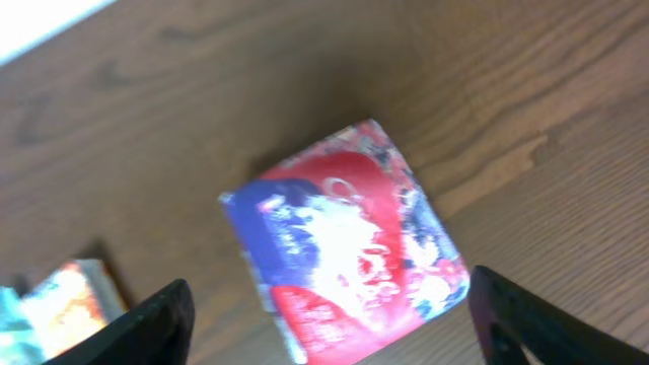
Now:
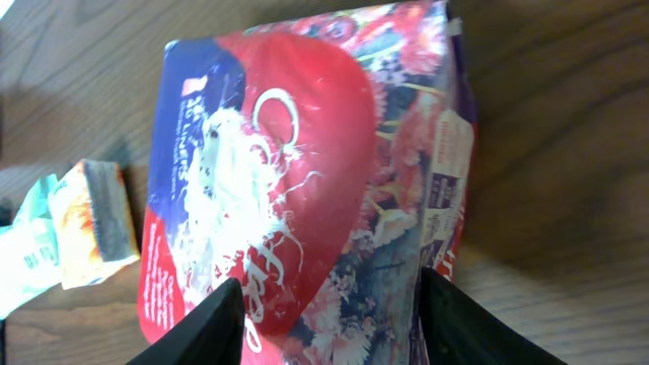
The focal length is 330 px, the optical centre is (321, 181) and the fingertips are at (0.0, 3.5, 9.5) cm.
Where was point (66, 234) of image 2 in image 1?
[61, 330]
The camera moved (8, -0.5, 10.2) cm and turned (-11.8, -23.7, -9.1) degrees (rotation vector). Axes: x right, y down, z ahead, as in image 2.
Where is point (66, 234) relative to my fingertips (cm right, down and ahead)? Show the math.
Match in image 1: (61, 330)
Lens distortion: small
Corrected for the turn = (61, 330) rotated by (11.8, 23.7, 9.1) degrees = (232, 211)
Disparity in x = 232 - 66 = 166 px
Pixels from centre = 232 - 321 = -89 px
Depth = (focal length * move right - pixels from centre * move ahead) / disparity = (330 * 8 - (-89) * 10.2) / 166 = (2640 - (-907.8)) / 166 = 3547.8 / 166 = 21.4 cm
Right of the camera ~ -16.8 cm
Down from the camera ~ 3.5 cm
From the fingertips = (right, down, depth) - fingertips = (-16.8, 3.5, 21.4) - (0.0, 3.5, 9.5) = (-16.8, 0.0, 11.9) cm
If I closed now, would that point be between the fingertips? no
